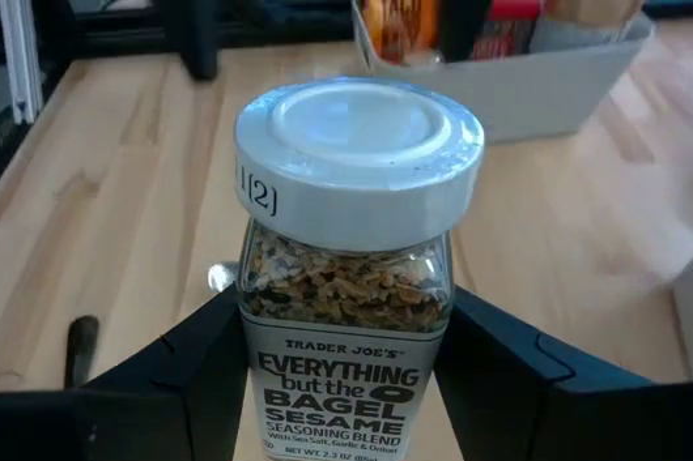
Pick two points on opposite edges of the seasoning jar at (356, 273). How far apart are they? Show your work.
Physical span ≈ 4.0 cm
Opposite edges: (238, 273), (451, 273)
Apparent span = 451 − 238 = 213 px
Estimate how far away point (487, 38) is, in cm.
32.3
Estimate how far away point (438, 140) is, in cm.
6.9
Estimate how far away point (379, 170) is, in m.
0.063
